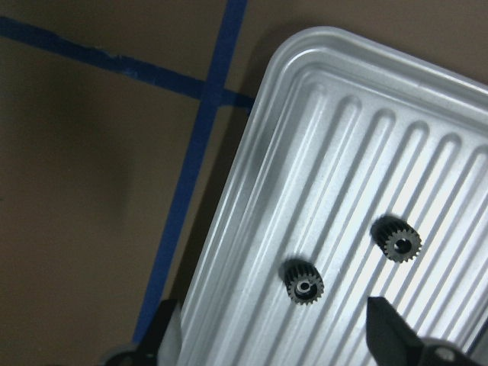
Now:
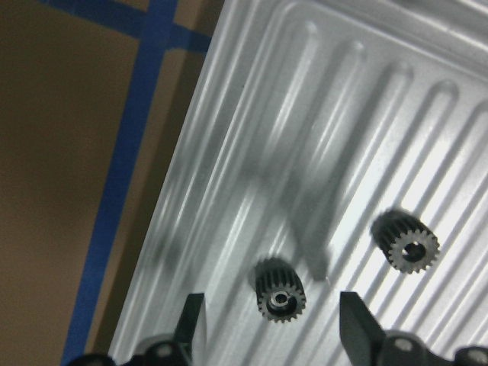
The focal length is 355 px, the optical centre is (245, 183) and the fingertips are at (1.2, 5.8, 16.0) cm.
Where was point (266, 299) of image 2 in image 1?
[293, 287]
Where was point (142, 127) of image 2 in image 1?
[200, 162]
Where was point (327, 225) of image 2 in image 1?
[338, 229]
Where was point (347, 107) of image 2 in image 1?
[349, 142]
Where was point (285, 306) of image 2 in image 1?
[308, 292]
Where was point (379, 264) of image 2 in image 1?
[378, 257]
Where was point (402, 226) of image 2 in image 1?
[393, 227]
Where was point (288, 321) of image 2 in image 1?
[311, 303]
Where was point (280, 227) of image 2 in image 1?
[302, 232]
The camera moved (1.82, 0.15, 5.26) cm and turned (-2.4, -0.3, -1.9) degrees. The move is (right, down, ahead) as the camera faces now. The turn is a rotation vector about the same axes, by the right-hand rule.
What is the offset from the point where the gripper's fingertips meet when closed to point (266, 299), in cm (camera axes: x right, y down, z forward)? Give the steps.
In image 1: (293, 287)
Lens distortion: small
Corrected for the turn = (293, 287) rotated by (2.4, 0.3, 1.9) degrees = (291, 273)
Shift in y = 273 - 299 = -26 px
Pixels from centre = 273 - 183 = 90 px
Depth = (focal length * move down - pixels from centre * move ahead) / shift = (355 * 0.15 - 90 * 5.26) / (-26) = (53.25 - 473.4) / (-26) = -420.15 / (-26) = 16.2 cm
Right of the camera = (x - centre x) * depth / focal length = (266 - 245) * 16.2 / 355 = 1.0 cm
Down from the camera = (y - centre y) * depth / focal length = (299 - 183) * 16.2 / 355 = 5.3 cm
Offset = (right, down, depth) - fingertips = (1.0, 5.3, 16.2) - (1.2, 5.8, 16.0) = (-0.2, -0.5, 0.2) cm
Would the fingertips close on that exact spot? yes
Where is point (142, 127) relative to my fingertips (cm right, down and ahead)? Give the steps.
In image 1: (200, 162)
Lens distortion: small
Corrected for the turn = (200, 162) rotated by (2.4, 0.3, 1.9) degrees = (203, 146)
Shift in x = 203 - 142 = 61 px
Pixels from centre = 203 - 245 = -42 px
Depth = (focal length * move right - pixels from centre * move ahead) / shift = (355 * 1.82 - (-42) * 5.26) / 61 = (646.1 - (-220.92)) / 61 = 867.02 / 61 = 14.2 cm
Right of the camera = (x - centre x) * depth / focal length = (142 - 245) * 14.2 / 355 = -4.1 cm
Down from the camera = (y - centre y) * depth / focal length = (127 - 183) * 14.2 / 355 = -2.2 cm
Offset = (right, down, depth) - fingertips = (-4.1, -2.2, 14.2) - (1.2, 5.8, 16.0) = (-5.3, -8.0, -1.8) cm
Would the fingertips close on that exact spot? no
